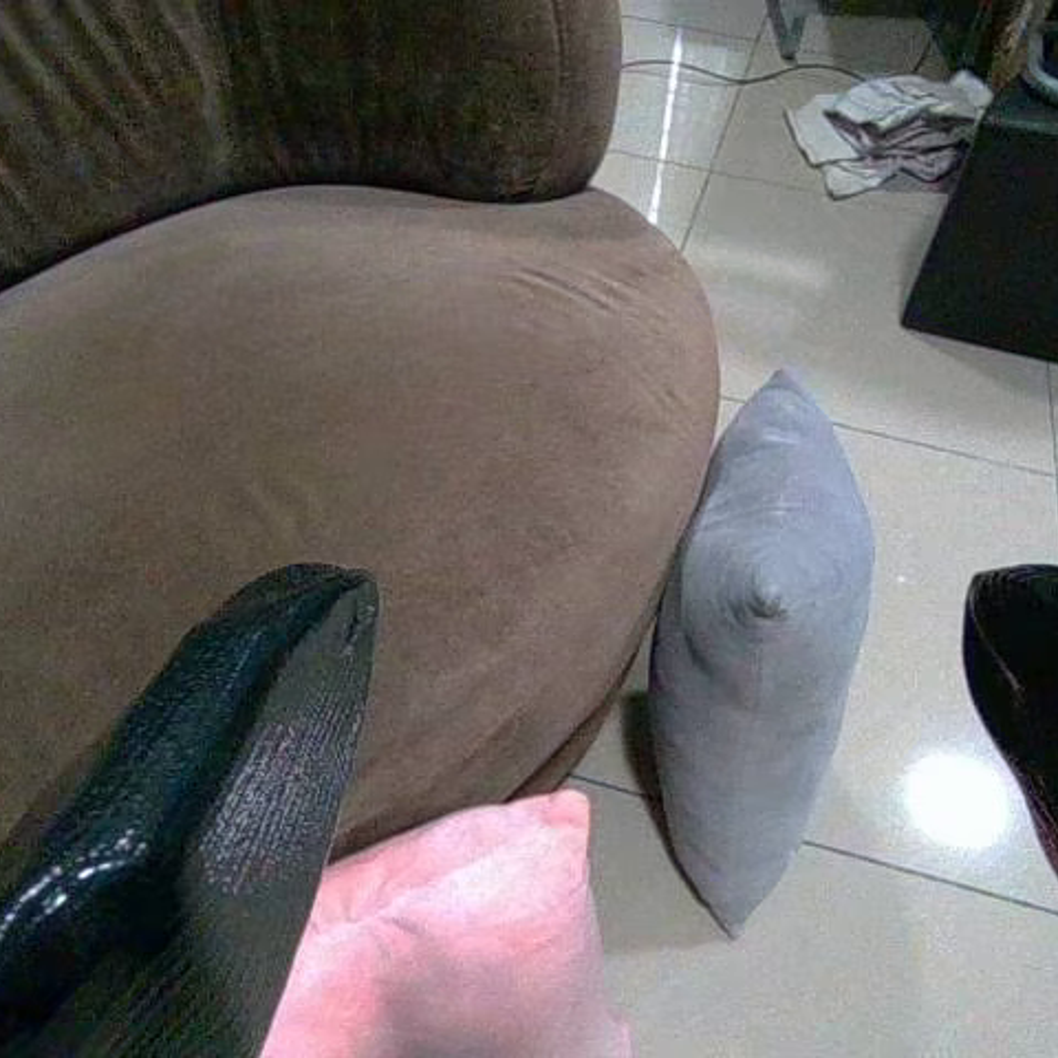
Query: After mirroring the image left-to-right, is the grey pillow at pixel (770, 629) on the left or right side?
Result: Left.
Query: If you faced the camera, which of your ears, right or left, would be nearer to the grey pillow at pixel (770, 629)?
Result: Left.
